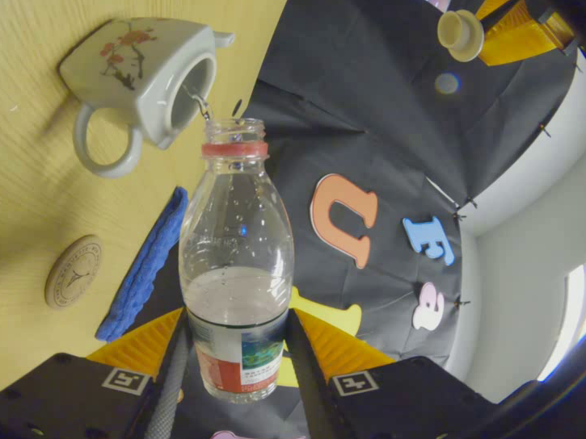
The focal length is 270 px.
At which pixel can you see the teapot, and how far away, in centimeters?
[144,83], 5.9 centimeters

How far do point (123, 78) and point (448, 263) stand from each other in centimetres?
155.8

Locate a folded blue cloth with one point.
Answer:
(144, 265)

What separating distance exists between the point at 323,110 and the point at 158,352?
86.8 cm

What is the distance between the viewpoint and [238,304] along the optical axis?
0.105 m

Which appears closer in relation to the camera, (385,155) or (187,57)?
(187,57)

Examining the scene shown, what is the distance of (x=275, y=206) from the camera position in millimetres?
111

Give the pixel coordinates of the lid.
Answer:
(459, 35)

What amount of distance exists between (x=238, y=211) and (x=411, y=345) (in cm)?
114.0

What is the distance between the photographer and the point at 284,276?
0.377ft

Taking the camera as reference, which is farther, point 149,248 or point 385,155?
point 385,155

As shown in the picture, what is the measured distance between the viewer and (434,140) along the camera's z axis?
957mm

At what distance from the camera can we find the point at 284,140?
2.989ft

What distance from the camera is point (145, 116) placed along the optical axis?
6.9 cm

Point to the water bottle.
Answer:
[237,248]

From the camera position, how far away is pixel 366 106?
0.834 m

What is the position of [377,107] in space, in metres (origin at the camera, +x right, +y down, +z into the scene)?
(0.330, -0.451, 0.846)

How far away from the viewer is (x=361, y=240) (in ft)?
3.078

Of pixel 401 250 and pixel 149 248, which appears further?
pixel 401 250

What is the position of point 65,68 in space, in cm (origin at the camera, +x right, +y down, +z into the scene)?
(-8.1, -6.4, 5.1)

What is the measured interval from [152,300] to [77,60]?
2.070ft
